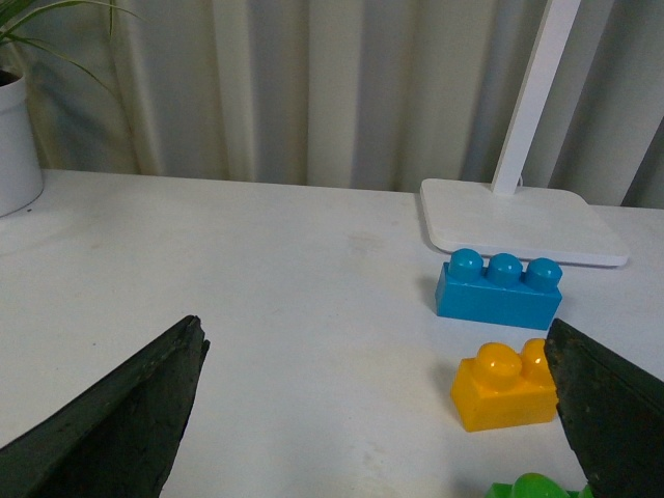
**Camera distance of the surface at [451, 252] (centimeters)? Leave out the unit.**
46.0

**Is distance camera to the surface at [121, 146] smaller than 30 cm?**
No.

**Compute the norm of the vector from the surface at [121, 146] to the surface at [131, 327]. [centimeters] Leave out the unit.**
42.6

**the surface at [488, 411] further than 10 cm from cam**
Yes.

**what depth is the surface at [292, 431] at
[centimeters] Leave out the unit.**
27.0

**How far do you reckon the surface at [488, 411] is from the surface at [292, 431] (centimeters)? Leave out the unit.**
12.7

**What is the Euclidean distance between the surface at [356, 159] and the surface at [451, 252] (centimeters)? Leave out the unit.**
23.3

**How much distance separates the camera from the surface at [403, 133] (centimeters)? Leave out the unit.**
62.2

